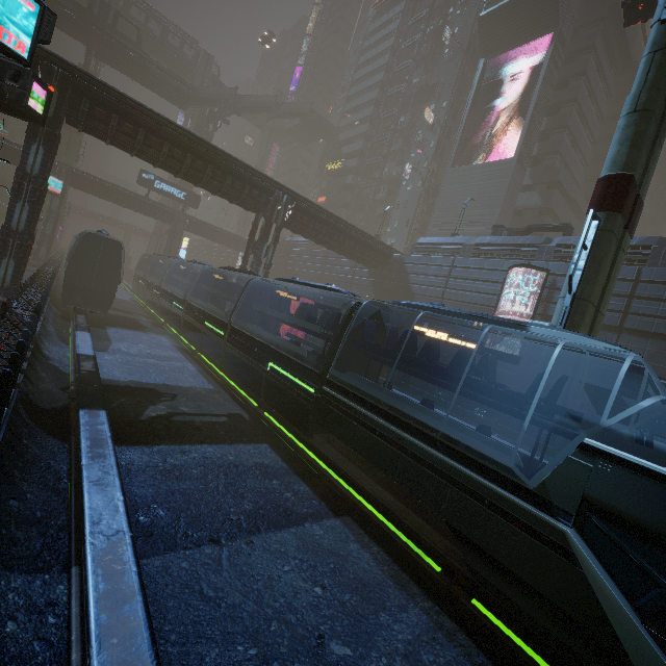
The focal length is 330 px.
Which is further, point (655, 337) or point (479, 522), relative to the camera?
point (655, 337)

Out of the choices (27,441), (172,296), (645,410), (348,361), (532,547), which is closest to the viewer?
(532,547)

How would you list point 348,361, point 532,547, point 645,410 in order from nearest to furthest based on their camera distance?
1. point 532,547
2. point 348,361
3. point 645,410

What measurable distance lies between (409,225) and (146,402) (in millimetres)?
45229

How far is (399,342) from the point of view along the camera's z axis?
935 centimetres

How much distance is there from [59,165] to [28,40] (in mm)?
41987

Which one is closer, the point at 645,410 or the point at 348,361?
the point at 348,361

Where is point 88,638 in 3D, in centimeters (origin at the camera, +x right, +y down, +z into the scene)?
(-286, 358, 390)

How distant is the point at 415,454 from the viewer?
768cm

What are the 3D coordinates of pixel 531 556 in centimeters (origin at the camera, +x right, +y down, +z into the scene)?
(340, 382, 570)

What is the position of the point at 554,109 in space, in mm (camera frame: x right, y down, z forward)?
(25795, -26037, 38844)

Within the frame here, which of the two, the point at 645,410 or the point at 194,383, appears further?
the point at 645,410

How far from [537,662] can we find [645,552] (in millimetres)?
3278

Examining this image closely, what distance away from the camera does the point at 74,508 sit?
6.38 metres

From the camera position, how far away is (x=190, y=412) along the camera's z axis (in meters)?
13.0

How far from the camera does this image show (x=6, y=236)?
672 inches

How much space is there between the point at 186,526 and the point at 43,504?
2.63 m

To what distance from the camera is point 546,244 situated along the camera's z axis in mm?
23594

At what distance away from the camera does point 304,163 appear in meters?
79.5

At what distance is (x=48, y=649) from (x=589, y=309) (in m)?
13.0

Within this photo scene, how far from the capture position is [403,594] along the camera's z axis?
7.01 m

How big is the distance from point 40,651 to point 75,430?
6059mm

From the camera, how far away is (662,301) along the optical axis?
1812cm
